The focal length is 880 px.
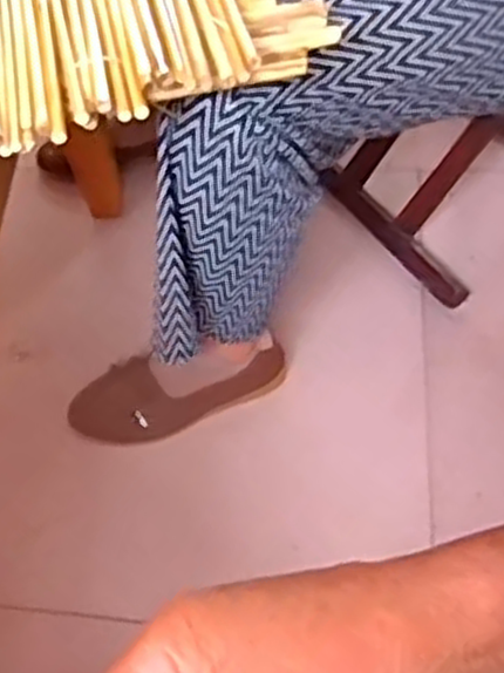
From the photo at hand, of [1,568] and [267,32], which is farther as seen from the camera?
[1,568]

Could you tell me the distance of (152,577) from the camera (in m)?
0.840

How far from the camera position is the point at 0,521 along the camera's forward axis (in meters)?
0.903

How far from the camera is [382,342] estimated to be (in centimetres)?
98.3

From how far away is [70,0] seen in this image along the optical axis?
590 mm

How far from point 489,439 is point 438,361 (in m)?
0.097

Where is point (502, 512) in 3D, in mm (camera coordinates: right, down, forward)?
(242, 175, 897)

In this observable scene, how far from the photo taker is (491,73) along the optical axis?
69.6 centimetres

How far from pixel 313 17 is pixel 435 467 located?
0.500m

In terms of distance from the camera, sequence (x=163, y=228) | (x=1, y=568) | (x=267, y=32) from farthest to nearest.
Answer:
(x=1, y=568) → (x=163, y=228) → (x=267, y=32)

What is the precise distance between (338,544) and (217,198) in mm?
374

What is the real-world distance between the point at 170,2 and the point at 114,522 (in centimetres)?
50.8

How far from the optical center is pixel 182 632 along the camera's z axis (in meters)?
0.252

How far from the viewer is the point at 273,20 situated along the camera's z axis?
1.903 feet

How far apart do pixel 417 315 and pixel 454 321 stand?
0.038m

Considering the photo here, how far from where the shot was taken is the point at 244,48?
1.777 ft

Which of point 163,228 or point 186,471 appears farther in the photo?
point 186,471

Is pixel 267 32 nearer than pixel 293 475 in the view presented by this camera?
Yes

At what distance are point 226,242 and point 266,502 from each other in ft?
0.950

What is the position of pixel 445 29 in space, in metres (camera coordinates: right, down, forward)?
(0.132, -0.214, 0.650)

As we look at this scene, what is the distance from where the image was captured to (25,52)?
56.4 centimetres

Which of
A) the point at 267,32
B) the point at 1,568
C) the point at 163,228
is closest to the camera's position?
the point at 267,32

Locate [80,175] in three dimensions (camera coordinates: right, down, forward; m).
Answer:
(-0.213, -0.196, 1.063)
